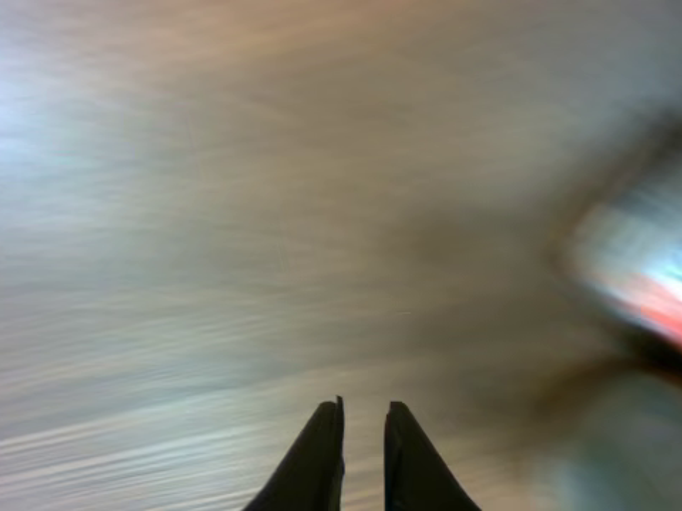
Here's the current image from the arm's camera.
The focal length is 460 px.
For this image, determine the depth of the point at (14, 274). Round it.

Looks like 5 inches.

I'm checking: the point at (14, 376) further than 2 inches from the camera? Return a boolean.

true

What's the distance from my viewpoint to the point at (644, 64)? Round it.

It's about 4 inches away.

In this image, is the point at (141, 200) over 3.6 inches away from the camera? Return a boolean.

true

Guess how far the point at (77, 307) is from the lens. Round it.

Depth: 5 inches.

How far is the point at (166, 274) from me, looking through this camera? Round it.

I'd estimate 5 inches.

how far is the point at (644, 64) from the point at (77, 307) in real life
Round it.

Roughly 7 inches.

